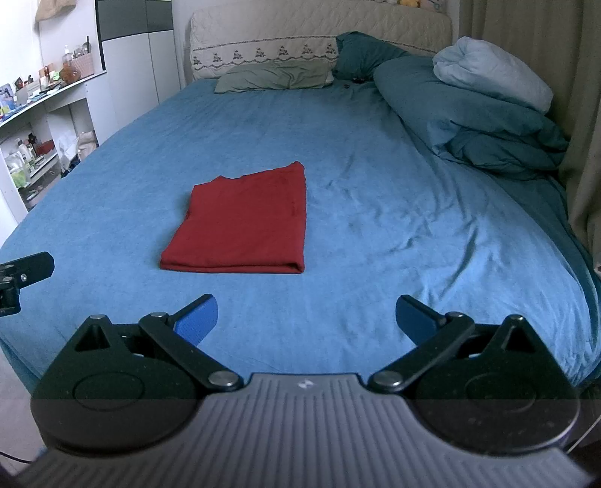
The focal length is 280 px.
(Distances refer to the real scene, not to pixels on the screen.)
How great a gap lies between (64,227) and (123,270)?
0.934 ft

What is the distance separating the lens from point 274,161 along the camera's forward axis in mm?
696

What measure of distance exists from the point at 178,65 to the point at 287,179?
163.1 centimetres

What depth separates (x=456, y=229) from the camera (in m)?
0.486

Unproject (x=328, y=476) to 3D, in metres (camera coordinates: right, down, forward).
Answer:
(0.004, 0.040, 0.034)

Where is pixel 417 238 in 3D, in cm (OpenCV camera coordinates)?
(20.2, -0.1, 46.7)

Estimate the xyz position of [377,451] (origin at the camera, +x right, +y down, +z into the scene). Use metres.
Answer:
(0.013, 0.038, 0.038)

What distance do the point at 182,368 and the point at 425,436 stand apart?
0.059 m

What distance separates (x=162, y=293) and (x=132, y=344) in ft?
1.055

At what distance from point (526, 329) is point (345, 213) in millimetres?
461

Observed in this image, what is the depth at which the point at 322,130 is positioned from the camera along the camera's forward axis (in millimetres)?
890

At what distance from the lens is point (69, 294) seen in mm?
336

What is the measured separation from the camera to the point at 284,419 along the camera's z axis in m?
0.047

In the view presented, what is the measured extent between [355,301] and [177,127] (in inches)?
38.00

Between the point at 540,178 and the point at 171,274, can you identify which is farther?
the point at 540,178

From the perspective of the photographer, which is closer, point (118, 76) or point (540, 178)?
point (540, 178)

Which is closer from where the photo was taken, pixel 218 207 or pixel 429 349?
pixel 429 349

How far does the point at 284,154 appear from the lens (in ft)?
2.395

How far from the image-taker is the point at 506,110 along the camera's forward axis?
564 millimetres

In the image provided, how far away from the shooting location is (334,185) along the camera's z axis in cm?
60.2

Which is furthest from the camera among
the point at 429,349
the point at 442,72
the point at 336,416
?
the point at 442,72

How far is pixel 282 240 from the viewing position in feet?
1.467

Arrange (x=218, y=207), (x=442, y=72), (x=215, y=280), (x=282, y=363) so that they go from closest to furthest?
(x=282, y=363) < (x=215, y=280) < (x=218, y=207) < (x=442, y=72)
